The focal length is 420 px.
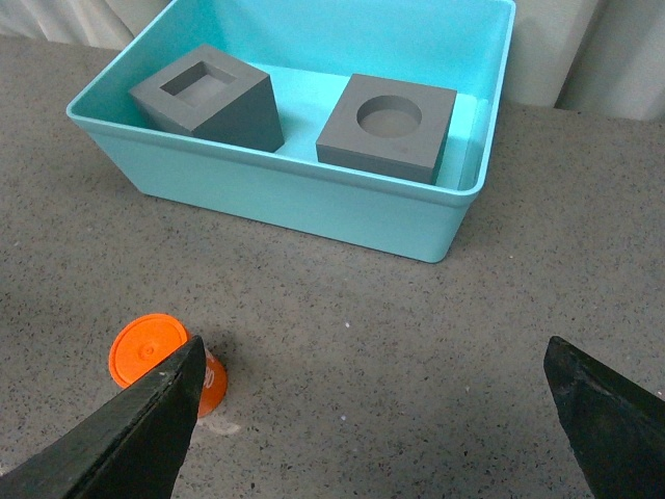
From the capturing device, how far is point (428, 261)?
13.19 inches

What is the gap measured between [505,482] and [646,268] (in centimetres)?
20.6

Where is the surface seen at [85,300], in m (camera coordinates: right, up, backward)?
(-0.207, -0.039, -0.344)

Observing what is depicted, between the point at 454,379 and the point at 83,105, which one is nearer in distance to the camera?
the point at 454,379

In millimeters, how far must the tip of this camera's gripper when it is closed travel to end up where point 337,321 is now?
220

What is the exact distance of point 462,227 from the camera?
0.358m

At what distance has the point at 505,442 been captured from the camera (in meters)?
0.266

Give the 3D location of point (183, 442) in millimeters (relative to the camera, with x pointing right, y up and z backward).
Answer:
(-32, -40, -87)

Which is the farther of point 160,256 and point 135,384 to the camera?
point 160,256

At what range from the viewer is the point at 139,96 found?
35.4cm

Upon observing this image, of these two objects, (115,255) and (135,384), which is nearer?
(135,384)

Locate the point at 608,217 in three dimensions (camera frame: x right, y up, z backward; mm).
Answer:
(238, 32, -354)

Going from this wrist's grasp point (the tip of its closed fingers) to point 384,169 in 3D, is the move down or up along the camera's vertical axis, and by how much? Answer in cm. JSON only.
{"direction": "up", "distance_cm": 8.5}

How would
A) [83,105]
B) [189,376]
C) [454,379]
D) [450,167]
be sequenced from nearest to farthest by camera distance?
[189,376]
[454,379]
[83,105]
[450,167]

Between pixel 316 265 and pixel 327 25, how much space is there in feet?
0.878

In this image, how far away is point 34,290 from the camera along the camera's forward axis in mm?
352

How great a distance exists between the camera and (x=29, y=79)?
526mm

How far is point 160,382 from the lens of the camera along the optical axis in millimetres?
79

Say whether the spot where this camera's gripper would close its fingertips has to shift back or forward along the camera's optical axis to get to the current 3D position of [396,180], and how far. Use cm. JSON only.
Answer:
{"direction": "forward", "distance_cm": 15.9}

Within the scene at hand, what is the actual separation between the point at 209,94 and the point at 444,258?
0.253 metres

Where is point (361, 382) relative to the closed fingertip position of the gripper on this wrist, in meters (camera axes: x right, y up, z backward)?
(0.012, -0.068, -0.192)

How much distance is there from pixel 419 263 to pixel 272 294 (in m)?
0.122

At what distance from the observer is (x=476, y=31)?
15.46 inches

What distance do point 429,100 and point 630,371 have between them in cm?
24.5

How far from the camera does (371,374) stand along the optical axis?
29.4 cm

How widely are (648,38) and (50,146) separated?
2.006 feet

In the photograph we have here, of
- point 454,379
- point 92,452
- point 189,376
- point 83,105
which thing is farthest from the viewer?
point 83,105
